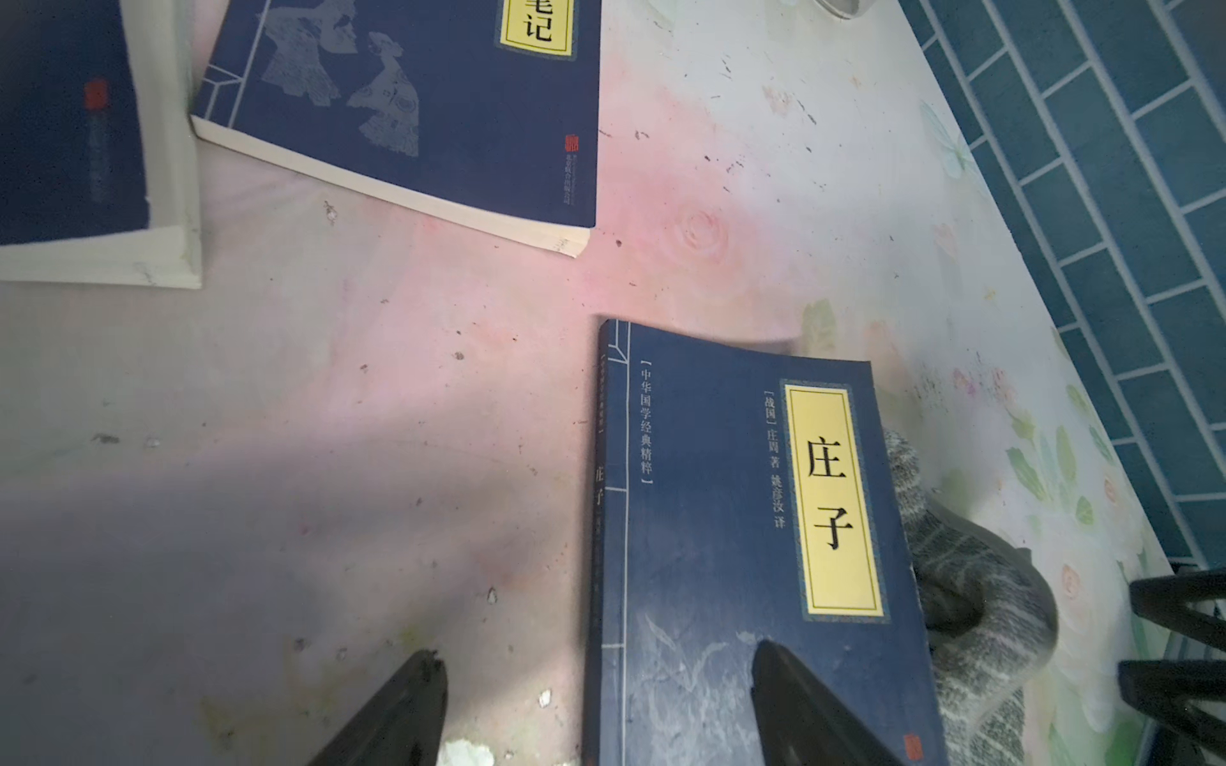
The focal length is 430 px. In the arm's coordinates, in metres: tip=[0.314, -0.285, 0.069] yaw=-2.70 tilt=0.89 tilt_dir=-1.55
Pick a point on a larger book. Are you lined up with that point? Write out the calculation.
Larger book: pixel (99, 189)
Going straight down, the gripper lands at: (524, 623)
Error right in the picture ≈ -0.117 m
Error up in the picture ≈ 0.096 m
Picture right, in the arm's axes = (cos(yaw), sin(yaw)) = (cos(-2.70), sin(-2.70)) = (-0.904, -0.427)
Picture up, in the arm's axes = (-sin(yaw), cos(yaw)) = (0.427, -0.904)
Move = error right · picture right + error up · picture up = -0.117 · (-0.904, -0.427) + 0.096 · (0.427, -0.904) = (0.147, -0.037) m
New position = tip + move = (0.314, -0.285) + (0.147, -0.037) = (0.461, -0.322) m
Length of the move = √(0.147² + (-0.037)²) = 0.152 m
Lined up (within 0.02 m)? 0.152 ≥ 0.02, so no
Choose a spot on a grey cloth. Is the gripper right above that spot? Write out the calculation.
Grey cloth: pixel (990, 608)
Going straight down, the gripper lands at: (524, 623)
Error right in the picture ≈ 0.189 m
Error up in the picture ≈ 0.000 m
Picture right, in the arm's axes = (cos(yaw), sin(yaw)) = (cos(-2.70), sin(-2.70)) = (-0.904, -0.427)
Picture up, in the arm's axes = (-sin(yaw), cos(yaw)) = (0.427, -0.904)
Move = error right · picture right + error up · picture up = 0.189 · (-0.904, -0.427) + 0.000 · (0.427, -0.904) = (-0.171, -0.081) m
New position = tip + move = (0.314, -0.285) + (-0.171, -0.081) = (0.143, -0.366) m
Length of the move = √((-0.171)² + (-0.081)²) = 0.189 m
Lined up (within 0.02 m)? 0.189 ≥ 0.02, so no
